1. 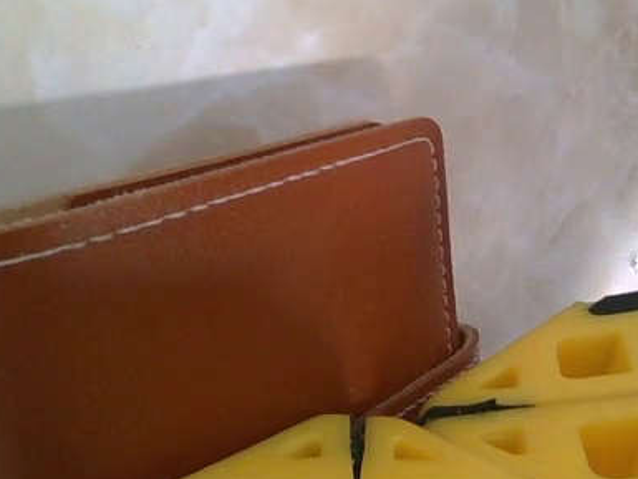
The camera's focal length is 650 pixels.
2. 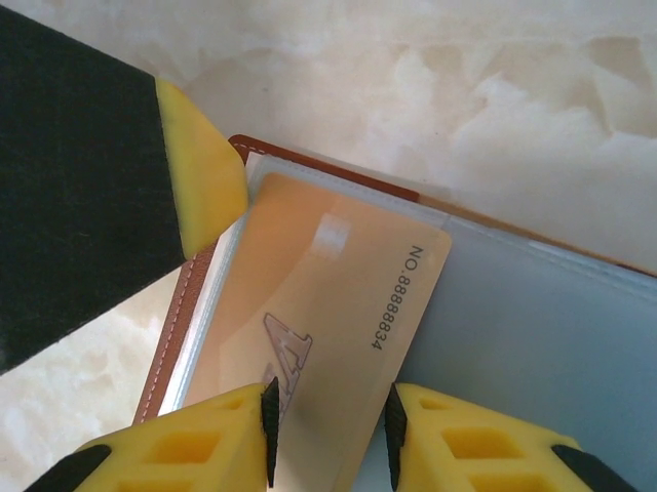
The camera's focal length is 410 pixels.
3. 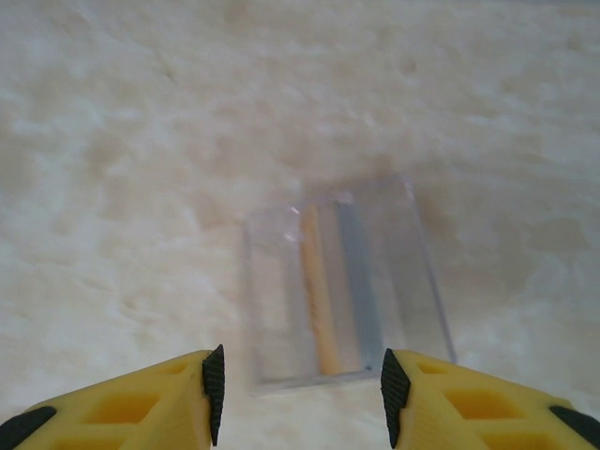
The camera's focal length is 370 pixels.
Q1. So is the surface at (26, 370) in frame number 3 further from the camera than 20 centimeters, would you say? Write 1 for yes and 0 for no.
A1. 1

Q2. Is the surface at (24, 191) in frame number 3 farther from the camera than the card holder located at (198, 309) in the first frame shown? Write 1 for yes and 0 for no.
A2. 1

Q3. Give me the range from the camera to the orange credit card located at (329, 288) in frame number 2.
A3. 10.0 centimeters

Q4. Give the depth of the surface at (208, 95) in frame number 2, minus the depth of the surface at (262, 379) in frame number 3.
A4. -11.3 centimeters

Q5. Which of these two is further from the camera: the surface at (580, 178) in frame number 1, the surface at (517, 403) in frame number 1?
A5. the surface at (580, 178) in frame number 1

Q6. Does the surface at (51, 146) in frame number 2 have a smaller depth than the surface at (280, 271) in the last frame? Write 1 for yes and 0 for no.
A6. 1

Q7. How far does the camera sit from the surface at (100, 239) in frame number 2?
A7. 6.8 centimeters

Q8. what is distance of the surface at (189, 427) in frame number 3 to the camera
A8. 7.2 centimeters

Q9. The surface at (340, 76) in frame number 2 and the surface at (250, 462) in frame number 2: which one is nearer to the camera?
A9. the surface at (250, 462) in frame number 2

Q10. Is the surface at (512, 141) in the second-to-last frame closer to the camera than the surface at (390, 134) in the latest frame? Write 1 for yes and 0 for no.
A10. 1

